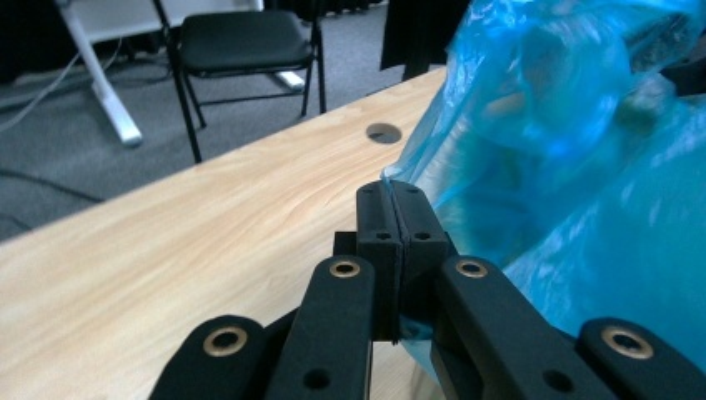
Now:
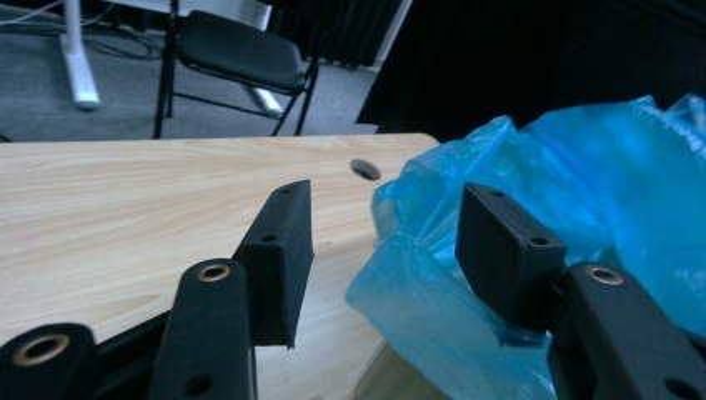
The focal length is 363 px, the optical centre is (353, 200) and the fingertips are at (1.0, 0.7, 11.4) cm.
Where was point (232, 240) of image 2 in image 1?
[260, 258]
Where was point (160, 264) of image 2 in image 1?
[197, 303]
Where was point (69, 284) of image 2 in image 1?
[123, 346]
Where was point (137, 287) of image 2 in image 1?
[181, 332]
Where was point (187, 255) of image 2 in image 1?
[220, 287]
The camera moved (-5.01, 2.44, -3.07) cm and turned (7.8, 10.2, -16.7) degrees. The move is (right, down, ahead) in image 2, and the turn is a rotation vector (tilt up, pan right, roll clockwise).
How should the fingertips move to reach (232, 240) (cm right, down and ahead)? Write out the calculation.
In image 1: (260, 258)
Lens distortion: small
With the camera's turn undone = (260, 258) rotated by (-7.8, -10.2, 16.7) degrees = (162, 273)
Shift in x = 162 - 232 = -70 px
Pixels from centre = 162 - 353 = -191 px
Depth = (focal length × move right - pixels from centre × move ahead) / shift = (363 × (-5.01) - (-191) × (-3.07)) / (-70) = (-1818.63 - 586.37) / (-70) = -2405 / (-70) = 34.4 cm
Right of the camera = (x - centre x) × depth / focal length = (232 - 353) × 34.4 / 363 = -11.5 cm
Down from the camera = (y - centre y) × depth / focal length = (240 - 200) × 34.4 / 363 = 3.8 cm
From the fingertips = (right, down, depth) - fingertips = (-11.5, 3.8, 34.4) - (1.0, 0.7, 11.4) = (-12.5, 3.1, 23.0) cm
Between the fingers? no
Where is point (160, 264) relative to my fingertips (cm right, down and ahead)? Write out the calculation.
In image 1: (197, 303)
Lens distortion: small
With the camera's turn undone = (197, 303) rotated by (-7.8, -10.2, 16.7) degrees = (69, 305)
Shift in x = 69 - 160 = -91 px
Pixels from centre = 69 - 353 = -284 px
Depth = (focal length × move right - pixels from centre × move ahead) / shift = (363 × (-5.01) - (-284) × (-3.07)) / (-91) = (-1818.63 - 871.88) / (-91) = -2690.51 / (-91) = 29.6 cm
Right of the camera = (x - centre x) × depth / focal length = (160 - 353) × 29.6 / 363 = -15.7 cm
Down from the camera = (y - centre y) × depth / focal length = (264 - 200) × 29.6 / 363 = 5.2 cm
From the fingertips = (right, down, depth) - fingertips = (-15.7, 5.2, 29.6) - (1.0, 0.7, 11.4) = (-16.7, 4.5, 18.2) cm
Between the fingers? no
